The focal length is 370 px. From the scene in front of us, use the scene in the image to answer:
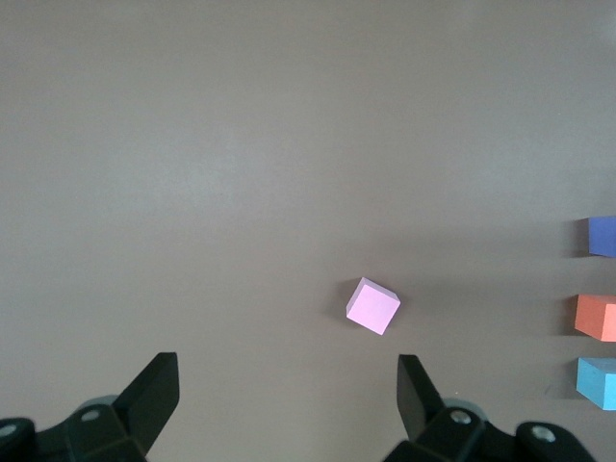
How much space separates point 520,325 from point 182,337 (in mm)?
586

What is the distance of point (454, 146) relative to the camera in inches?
24.12

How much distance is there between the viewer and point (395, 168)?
619 mm

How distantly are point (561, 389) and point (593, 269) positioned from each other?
21.3cm

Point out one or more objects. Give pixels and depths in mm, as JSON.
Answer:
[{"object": "loose pink block", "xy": [373, 305], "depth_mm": 579}]

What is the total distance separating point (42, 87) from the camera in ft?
2.073

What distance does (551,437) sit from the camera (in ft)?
0.306

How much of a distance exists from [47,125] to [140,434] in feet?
2.293

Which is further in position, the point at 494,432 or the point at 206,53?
the point at 206,53

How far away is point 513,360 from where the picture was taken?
2.093 ft

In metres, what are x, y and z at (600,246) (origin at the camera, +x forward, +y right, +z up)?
(0.592, 0.463, -0.019)

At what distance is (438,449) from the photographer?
0.092 meters

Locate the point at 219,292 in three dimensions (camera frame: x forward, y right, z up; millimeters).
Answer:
(648, -158, -99)

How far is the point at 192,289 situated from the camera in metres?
0.650

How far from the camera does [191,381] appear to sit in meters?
0.665

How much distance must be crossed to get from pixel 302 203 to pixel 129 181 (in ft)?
0.988

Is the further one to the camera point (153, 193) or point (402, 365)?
point (153, 193)

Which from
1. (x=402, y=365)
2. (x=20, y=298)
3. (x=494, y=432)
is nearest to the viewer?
(x=494, y=432)
